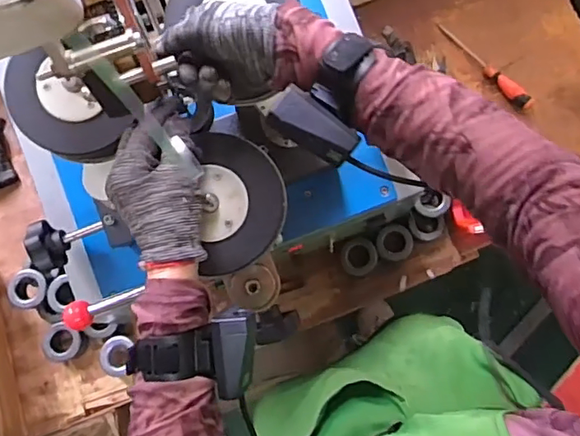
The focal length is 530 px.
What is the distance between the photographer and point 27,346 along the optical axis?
2.950 feet

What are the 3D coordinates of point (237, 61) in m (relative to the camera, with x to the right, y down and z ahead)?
(-0.043, -0.130, 0.432)

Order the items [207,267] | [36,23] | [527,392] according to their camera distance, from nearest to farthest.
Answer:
[36,23], [207,267], [527,392]

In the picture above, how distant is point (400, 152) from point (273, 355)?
1069mm

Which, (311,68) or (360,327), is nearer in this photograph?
(311,68)

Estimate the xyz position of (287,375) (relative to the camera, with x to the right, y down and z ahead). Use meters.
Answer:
(-0.005, 0.407, 1.410)

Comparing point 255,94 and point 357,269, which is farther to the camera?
point 357,269

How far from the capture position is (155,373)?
0.421 m

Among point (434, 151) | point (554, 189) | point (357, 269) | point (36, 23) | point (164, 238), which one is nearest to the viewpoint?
point (36, 23)

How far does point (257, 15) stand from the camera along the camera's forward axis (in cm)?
40.5

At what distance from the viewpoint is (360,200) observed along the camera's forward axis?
2.357ft

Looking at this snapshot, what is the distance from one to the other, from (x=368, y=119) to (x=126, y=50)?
0.619 ft

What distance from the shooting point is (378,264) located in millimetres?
869

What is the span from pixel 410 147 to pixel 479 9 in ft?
2.306

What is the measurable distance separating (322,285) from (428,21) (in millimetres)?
514

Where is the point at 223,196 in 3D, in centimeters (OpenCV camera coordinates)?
(-6.2, -2.0, 49.3)

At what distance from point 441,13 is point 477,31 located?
2.97 inches

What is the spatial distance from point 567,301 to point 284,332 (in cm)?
38.9

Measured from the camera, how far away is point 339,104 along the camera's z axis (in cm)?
40.8

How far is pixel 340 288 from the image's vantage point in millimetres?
882

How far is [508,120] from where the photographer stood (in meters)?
0.359

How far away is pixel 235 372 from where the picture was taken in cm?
43.4

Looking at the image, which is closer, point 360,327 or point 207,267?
point 207,267
